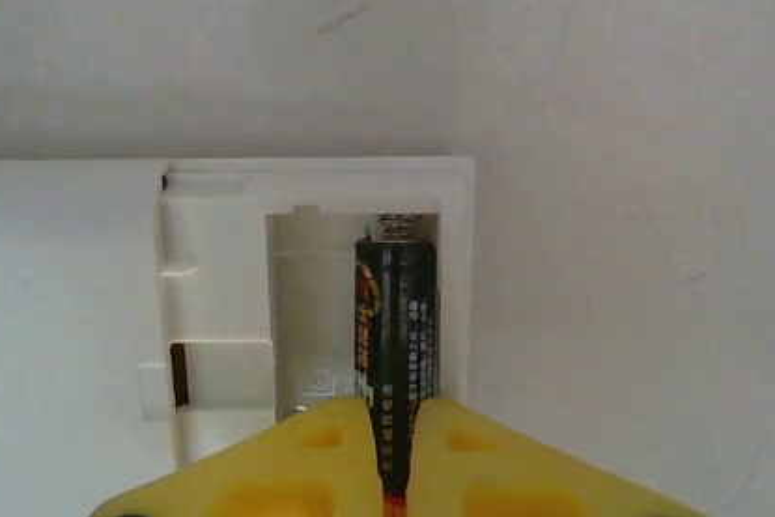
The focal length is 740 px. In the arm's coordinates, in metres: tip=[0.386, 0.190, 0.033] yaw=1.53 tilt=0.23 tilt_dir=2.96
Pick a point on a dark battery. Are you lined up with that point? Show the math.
Dark battery: pixel (394, 264)
Spot straight below the gripper: (395, 374)
Gap right in the image ≈ -0.001 m
Gap up in the image ≈ 0.024 m
Image right, in the arm's axes = (cos(yaw), sin(yaw)) = (cos(1.53), sin(1.53)) = (0.041, 0.999)
Image up, in the arm's axes = (-sin(yaw), cos(yaw)) = (-0.999, 0.041)
Move = gap right × image right + gap up × image up = -0.001 × (0.041, 0.999) + 0.024 × (-0.999, 0.041) = (-0.024, 0.000) m
Goal = tip + move = (0.386, 0.190) + (-0.024, 0.000) = (0.362, 0.190) m
Distance to move = √((-0.024)² + 0.000²) = 0.024 m
Lined up (within 0.02 m)? 0.024 ≥ 0.02, so no
